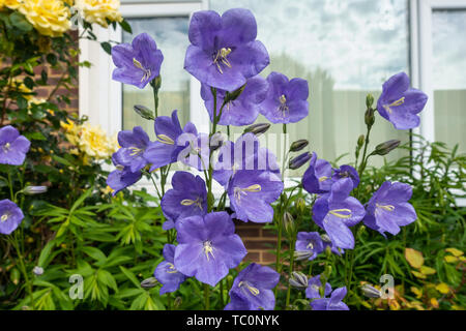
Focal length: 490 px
- Which is further into the scene, the bell-shaped bloom at column 225, row 49 or the yellow rose at column 94, row 142?
- the yellow rose
- Has point column 206, row 21 got more than 500 millimeters of space between it and the camera?
- no
- Tell me how far into the scene the unopened bud at column 385, row 147 sits, measured from the camera. Roughly is fine.
- approx. 362 millimeters
- Need depth of point column 238, row 166 from the camera. Roughly is fine.
- approx. 326 millimeters
- If I'm looking through this camera, how far away is point column 275, row 5? Roughly is fine.
- approx. 956 millimeters
